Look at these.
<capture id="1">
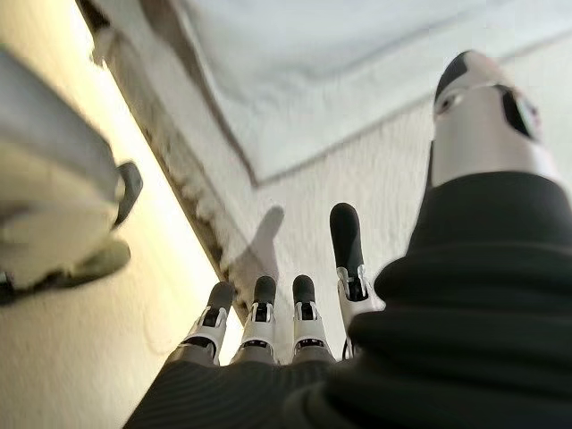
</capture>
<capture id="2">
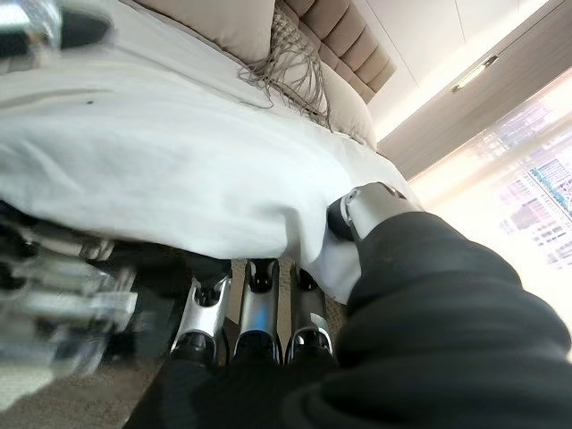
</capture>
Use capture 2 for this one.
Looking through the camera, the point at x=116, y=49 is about 427 mm away.
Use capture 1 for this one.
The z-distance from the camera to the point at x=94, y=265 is 354 mm.
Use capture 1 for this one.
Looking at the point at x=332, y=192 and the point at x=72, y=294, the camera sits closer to the point at x=332, y=192.
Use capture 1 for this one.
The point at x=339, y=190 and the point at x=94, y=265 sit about 325 mm from each other.
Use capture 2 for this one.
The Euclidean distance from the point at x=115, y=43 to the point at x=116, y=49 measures 17 mm.
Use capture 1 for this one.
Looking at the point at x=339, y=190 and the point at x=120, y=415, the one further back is the point at x=120, y=415.
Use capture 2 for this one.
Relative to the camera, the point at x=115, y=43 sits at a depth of 435 mm.
